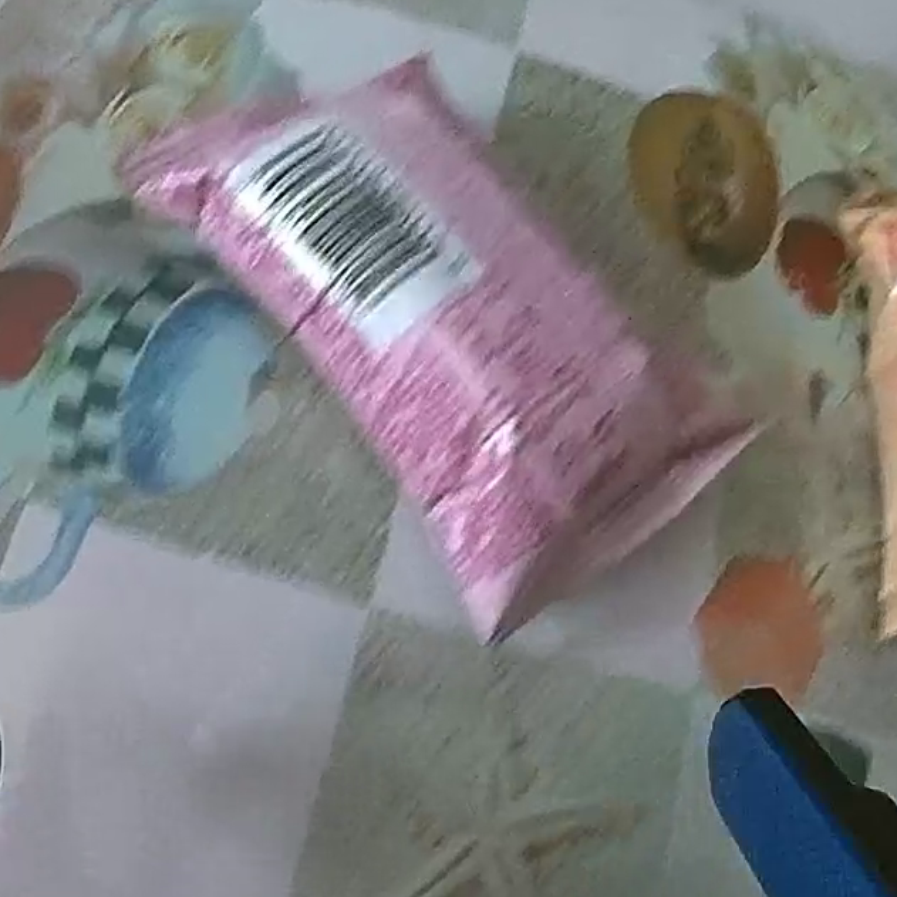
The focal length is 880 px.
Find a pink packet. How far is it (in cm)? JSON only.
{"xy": [425, 324], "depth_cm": 12.8}
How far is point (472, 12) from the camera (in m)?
0.192
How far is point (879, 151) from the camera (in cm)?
19.5
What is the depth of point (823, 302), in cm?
17.9
